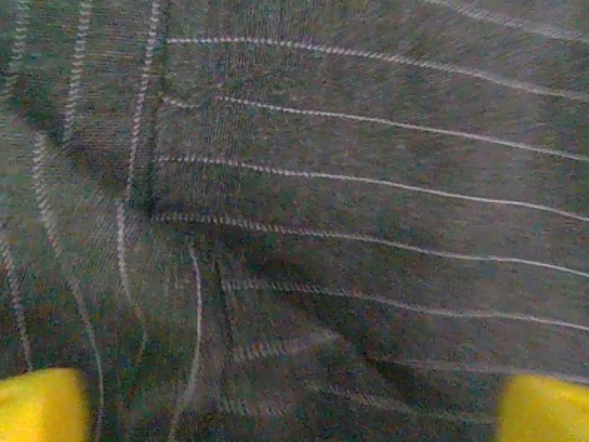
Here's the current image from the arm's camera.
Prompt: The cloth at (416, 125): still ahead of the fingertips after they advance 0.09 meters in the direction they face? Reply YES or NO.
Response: NO.

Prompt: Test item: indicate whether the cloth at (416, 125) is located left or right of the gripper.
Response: right

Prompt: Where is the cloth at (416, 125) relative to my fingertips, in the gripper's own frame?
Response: 0.025 meters right / 0.032 meters up / 0.041 meters forward.

